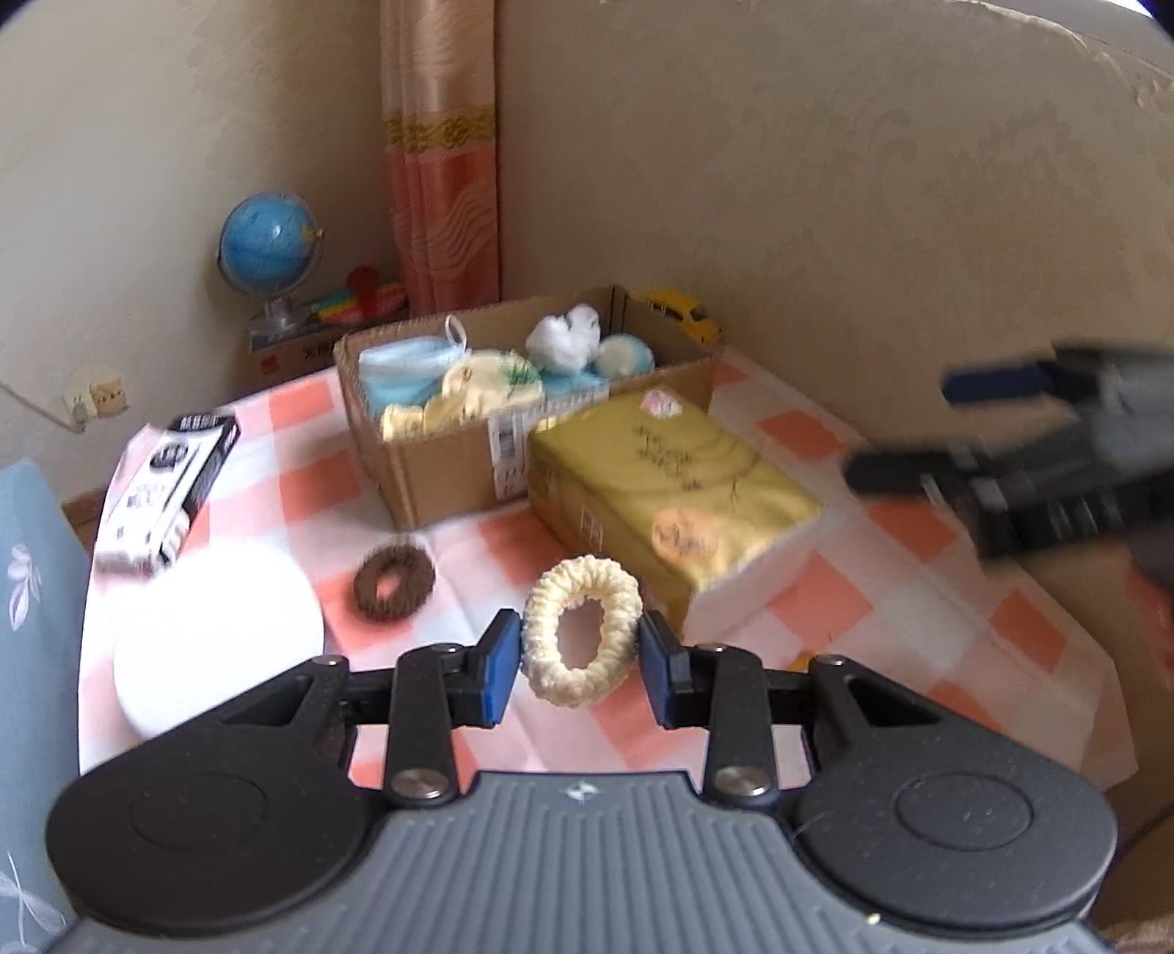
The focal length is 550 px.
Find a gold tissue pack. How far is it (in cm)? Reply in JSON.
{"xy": [637, 478], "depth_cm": 25.8}
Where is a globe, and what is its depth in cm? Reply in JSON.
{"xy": [271, 236], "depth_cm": 80.9}
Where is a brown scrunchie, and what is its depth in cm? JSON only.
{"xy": [405, 561], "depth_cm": 27.5}
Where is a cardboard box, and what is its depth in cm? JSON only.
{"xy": [446, 475], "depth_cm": 29.3}
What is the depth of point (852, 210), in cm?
34.2
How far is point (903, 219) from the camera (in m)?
0.308
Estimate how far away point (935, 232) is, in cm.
29.0
